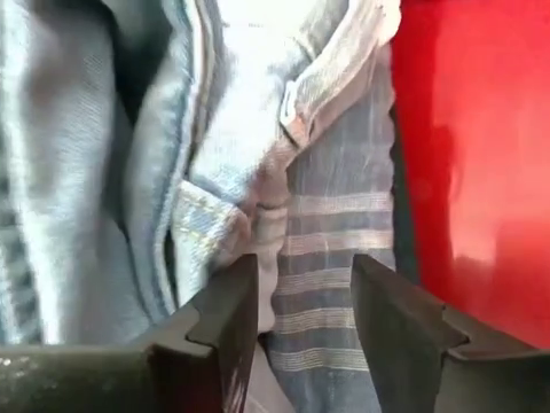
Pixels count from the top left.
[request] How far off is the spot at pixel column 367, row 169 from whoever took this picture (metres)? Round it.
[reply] 0.14 m
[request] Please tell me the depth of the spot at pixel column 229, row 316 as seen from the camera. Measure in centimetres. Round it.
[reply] 7 cm
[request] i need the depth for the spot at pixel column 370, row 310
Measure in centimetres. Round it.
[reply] 9 cm
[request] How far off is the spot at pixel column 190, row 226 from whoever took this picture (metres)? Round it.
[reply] 0.10 m
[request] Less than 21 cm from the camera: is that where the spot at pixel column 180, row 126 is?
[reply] yes
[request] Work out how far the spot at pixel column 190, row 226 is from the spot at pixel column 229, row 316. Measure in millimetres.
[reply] 36 mm
